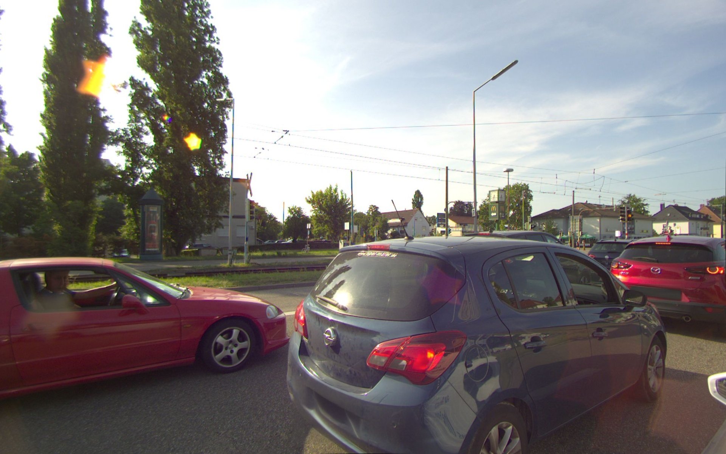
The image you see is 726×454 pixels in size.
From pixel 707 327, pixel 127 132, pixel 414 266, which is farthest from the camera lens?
pixel 127 132

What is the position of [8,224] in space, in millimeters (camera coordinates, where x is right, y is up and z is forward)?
(-49782, 730, 51887)

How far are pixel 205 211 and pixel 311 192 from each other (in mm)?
25452

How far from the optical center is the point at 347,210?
61959mm

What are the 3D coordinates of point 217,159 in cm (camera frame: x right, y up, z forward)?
(-1533, 696, 3850)

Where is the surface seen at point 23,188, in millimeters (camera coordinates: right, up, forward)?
(-46348, 5278, 50368)

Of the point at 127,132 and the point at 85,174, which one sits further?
the point at 85,174

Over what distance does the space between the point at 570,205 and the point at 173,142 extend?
75.5 meters

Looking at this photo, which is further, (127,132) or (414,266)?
(127,132)

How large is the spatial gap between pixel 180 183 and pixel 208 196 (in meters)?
3.09

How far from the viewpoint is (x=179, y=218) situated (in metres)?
34.6

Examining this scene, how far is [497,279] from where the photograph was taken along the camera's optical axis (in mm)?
2329

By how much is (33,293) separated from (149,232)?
26.7 m

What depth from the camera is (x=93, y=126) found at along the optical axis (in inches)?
1363

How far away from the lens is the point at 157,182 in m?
33.8

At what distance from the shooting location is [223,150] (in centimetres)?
3822

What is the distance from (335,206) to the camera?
60148 millimetres

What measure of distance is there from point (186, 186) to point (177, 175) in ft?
4.06

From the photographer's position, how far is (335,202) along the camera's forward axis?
197ft

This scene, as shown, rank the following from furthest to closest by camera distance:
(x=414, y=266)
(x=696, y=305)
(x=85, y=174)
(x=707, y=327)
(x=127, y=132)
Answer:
(x=85, y=174), (x=127, y=132), (x=707, y=327), (x=696, y=305), (x=414, y=266)

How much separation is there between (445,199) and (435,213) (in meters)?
4.61

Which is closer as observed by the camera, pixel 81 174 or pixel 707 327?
pixel 707 327

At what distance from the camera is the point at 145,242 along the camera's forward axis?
2742 centimetres
